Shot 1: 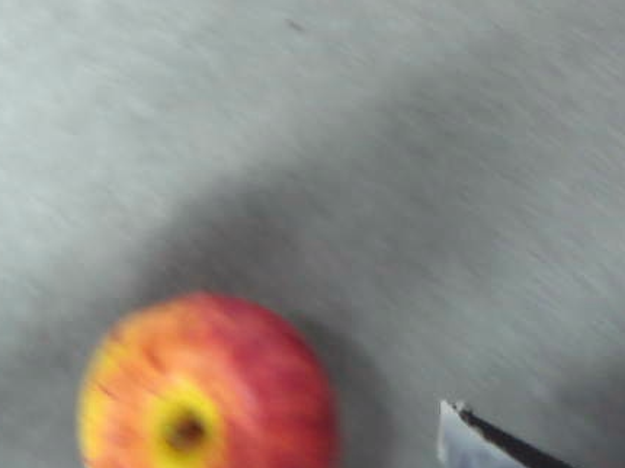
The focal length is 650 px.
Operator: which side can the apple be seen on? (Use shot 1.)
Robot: Left
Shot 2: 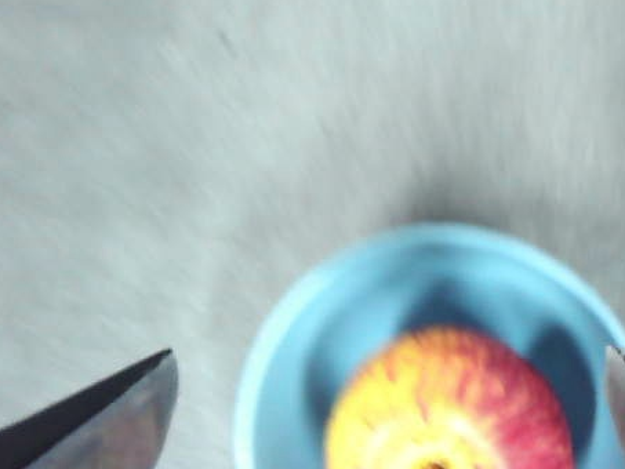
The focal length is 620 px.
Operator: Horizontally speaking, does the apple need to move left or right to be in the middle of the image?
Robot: Left
